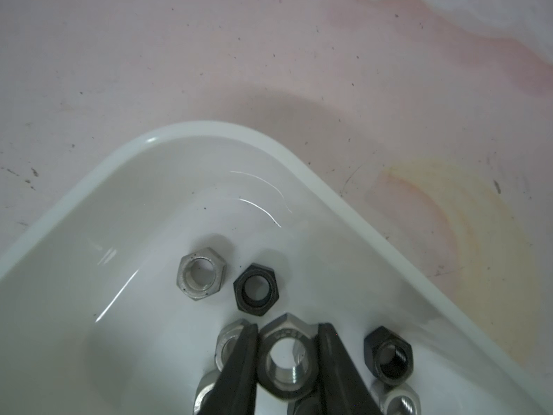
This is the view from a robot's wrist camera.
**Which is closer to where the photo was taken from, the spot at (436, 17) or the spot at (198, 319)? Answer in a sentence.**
Between the spot at (436, 17) and the spot at (198, 319), the one closer to the camera is the spot at (198, 319).

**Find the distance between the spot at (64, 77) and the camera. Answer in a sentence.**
The z-distance from the camera to the spot at (64, 77) is 15.4 centimeters.

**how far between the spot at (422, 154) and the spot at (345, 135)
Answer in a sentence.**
The spot at (422, 154) and the spot at (345, 135) sit about 5.6 centimeters from each other.

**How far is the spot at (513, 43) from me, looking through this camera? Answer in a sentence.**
The distance from the camera to the spot at (513, 43) is 17.6 centimeters.

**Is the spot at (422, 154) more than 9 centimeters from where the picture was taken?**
yes

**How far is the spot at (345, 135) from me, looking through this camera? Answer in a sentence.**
The estimated depth of the spot at (345, 135) from the camera is 15.8 centimeters.

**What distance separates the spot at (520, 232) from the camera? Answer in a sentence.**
Looking through the camera, the spot at (520, 232) is about 15.7 centimeters away.

